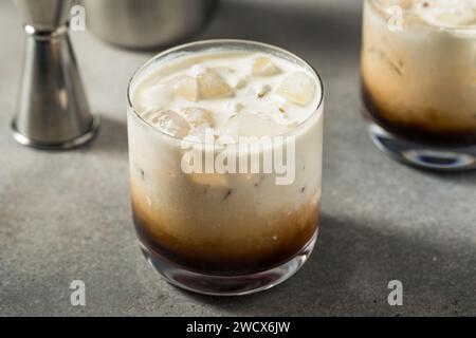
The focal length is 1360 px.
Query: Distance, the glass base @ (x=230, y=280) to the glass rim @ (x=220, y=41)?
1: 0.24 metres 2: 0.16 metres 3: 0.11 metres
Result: 3
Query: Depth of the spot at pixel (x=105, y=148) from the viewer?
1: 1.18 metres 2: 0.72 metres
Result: 2
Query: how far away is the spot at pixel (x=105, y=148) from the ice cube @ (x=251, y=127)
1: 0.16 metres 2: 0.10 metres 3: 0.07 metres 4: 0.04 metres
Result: 1
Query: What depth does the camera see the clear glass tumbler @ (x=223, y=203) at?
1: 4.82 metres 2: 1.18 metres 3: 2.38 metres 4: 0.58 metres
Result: 4
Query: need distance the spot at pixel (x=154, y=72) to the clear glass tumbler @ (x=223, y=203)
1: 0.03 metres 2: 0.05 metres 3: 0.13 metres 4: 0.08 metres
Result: 4
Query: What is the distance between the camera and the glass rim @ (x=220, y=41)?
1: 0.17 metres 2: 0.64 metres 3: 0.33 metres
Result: 2
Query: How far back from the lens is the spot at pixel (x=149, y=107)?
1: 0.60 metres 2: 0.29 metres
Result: 1
